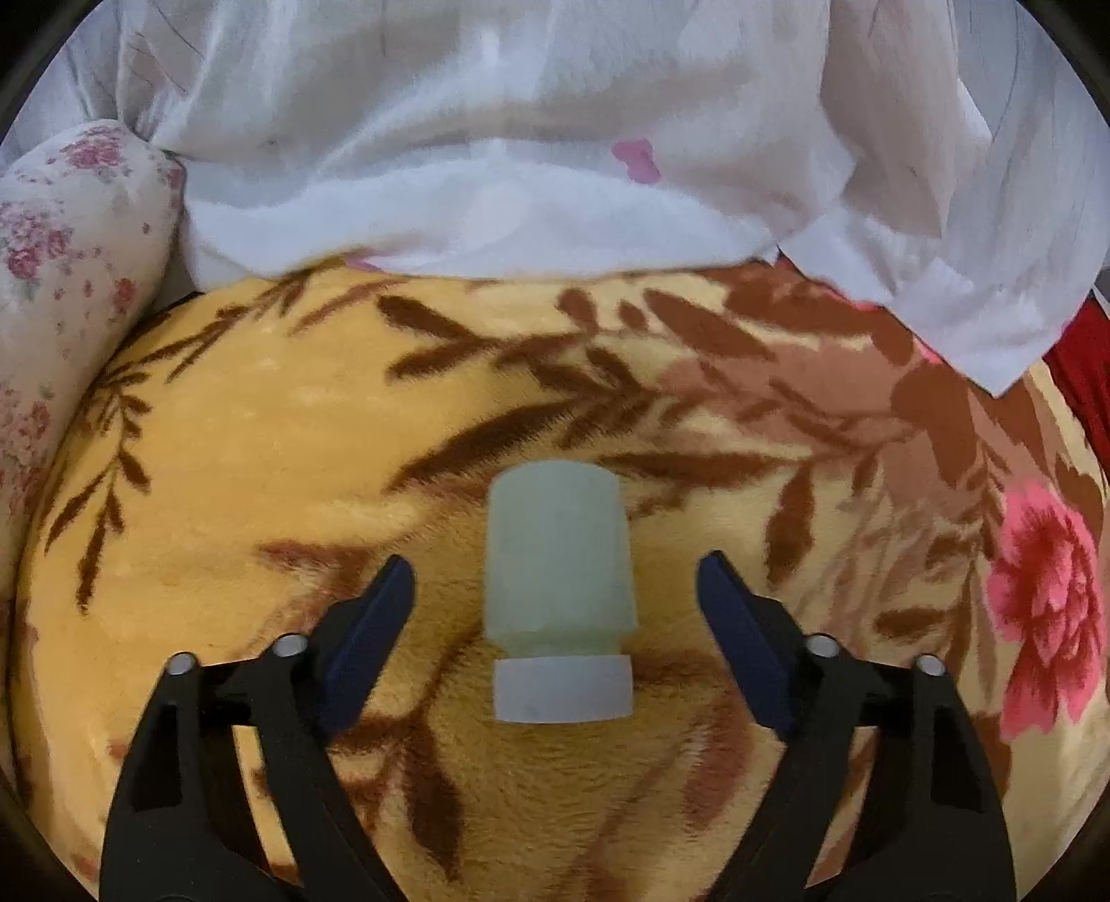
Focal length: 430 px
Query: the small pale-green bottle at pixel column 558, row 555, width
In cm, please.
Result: around 3.9 centimetres
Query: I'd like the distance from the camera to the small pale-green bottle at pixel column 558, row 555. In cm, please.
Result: around 10.3 centimetres
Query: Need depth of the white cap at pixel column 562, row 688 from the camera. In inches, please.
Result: around 3.5 inches
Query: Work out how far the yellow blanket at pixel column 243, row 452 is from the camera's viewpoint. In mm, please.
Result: around 165 millimetres
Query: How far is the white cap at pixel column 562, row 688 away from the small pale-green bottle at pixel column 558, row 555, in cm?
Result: around 3.3 centimetres
